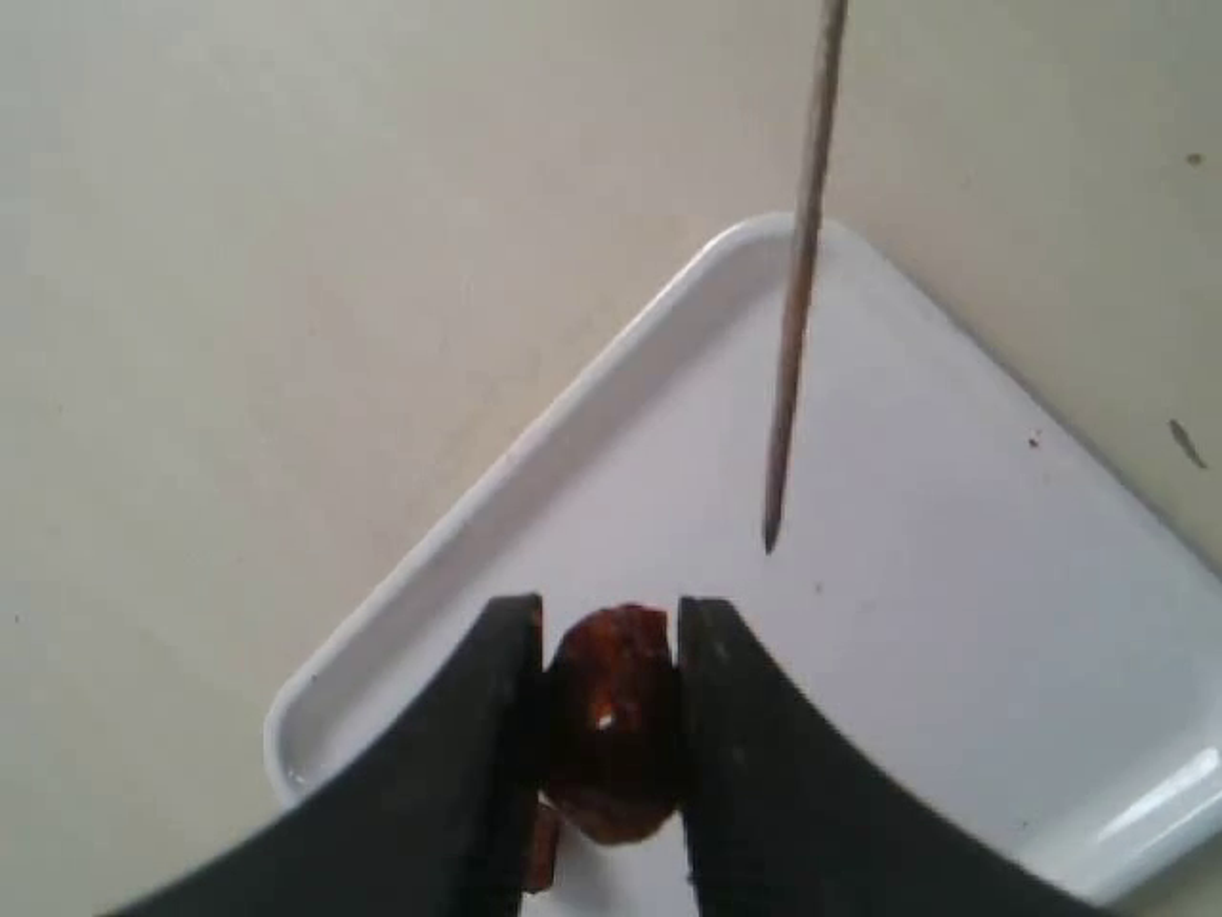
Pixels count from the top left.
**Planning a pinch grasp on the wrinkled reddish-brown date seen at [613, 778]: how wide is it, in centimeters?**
The wrinkled reddish-brown date seen at [613, 778]: about 1.6 cm.

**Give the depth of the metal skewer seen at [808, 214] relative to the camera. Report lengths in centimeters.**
Around 25.1 cm.

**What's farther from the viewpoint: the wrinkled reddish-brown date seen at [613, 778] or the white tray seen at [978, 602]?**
Probably the white tray.

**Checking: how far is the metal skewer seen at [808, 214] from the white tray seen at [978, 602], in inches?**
Roughly 4.4 in.

